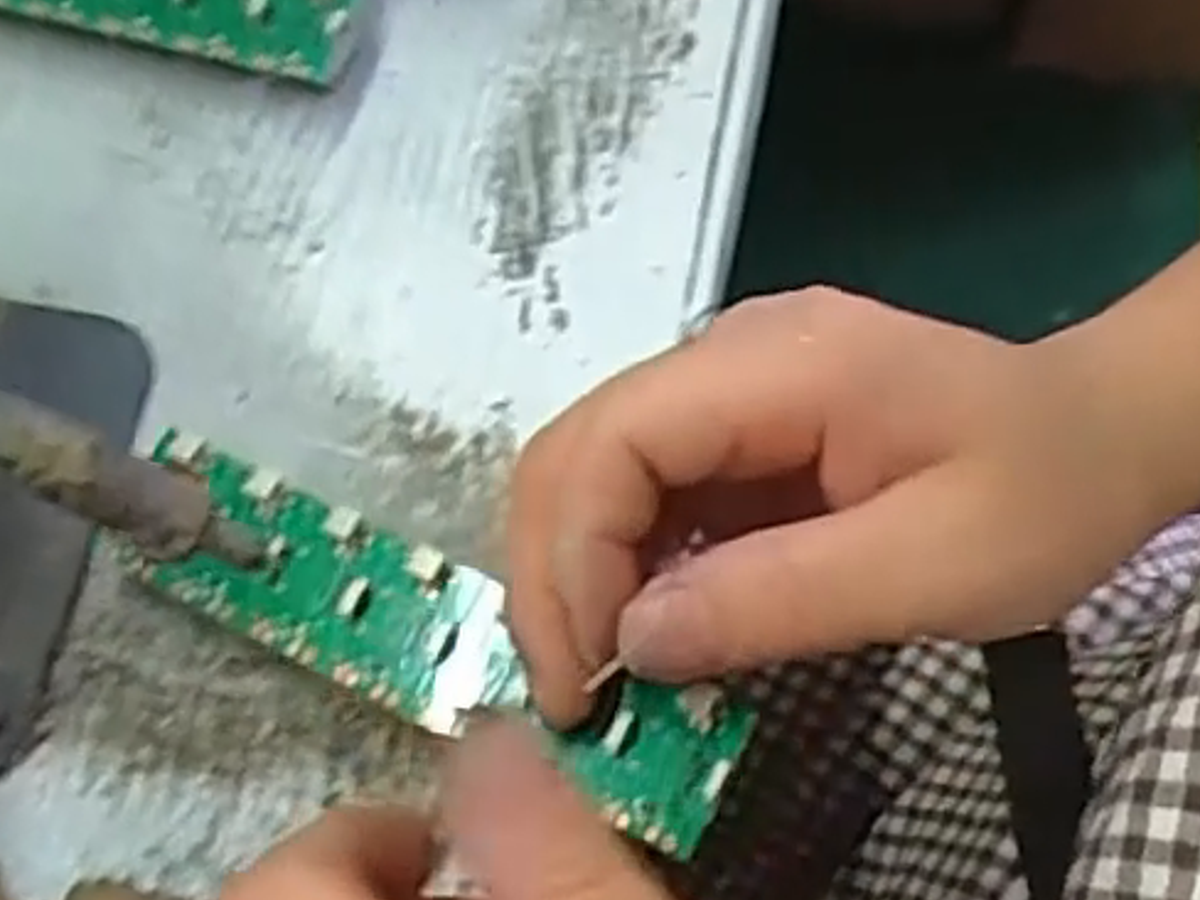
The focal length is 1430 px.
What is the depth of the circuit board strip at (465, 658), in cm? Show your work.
Opposite edges: (159, 462), (744, 757)
Physical size ≈ 12.5 cm
Size in pixels = √((744 - 159)² + (757 - 462)²) = 655 px
Distance = focal length × physical size / size in pixels = 1430 × 12.5 / 655 = 27.3 cm
